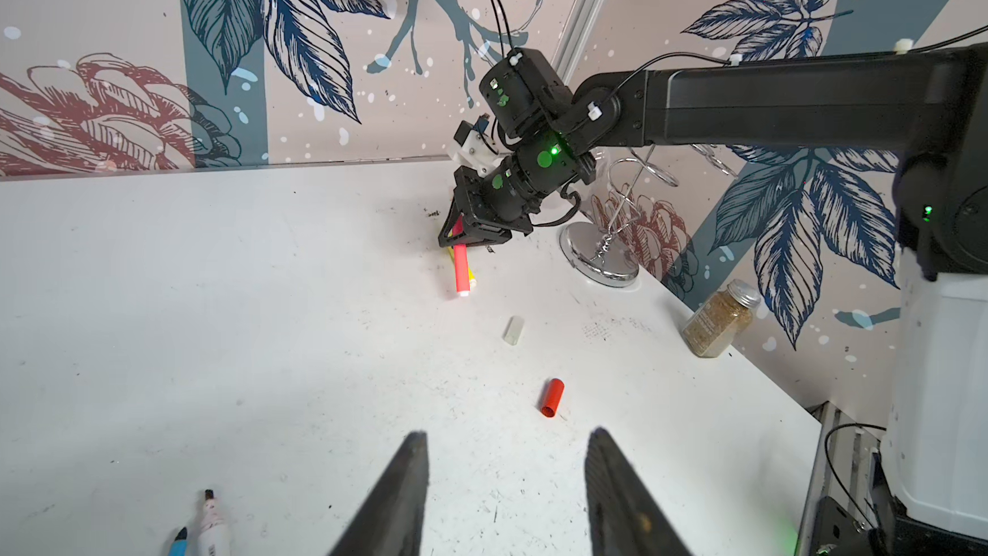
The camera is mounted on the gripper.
1. The white pen at column 214, row 537: lateral and vertical shift needed to align the TCP? Report lengths in centimeters.
left by 17.8 cm; down by 17.5 cm
2. For the next grasp on the red cap at column 550, row 397, shift left or shift right?
right
3. How far left/right must the TCP travel to sit in line with the blue pen at column 174, row 551? Report lengths in centimeters.
left by 19.6 cm
4. Please tell me if, in the camera image, the end effector must shift up or down to be aimed at the blue pen at column 174, row 551.
down
5. Please report the distance between the fingertips and the loose whitish cap at column 512, row 330. Report lengths in centimeters.
38.0 cm
6. Does the neon pink pen at column 462, row 273 lie left or right of the jaws?
left
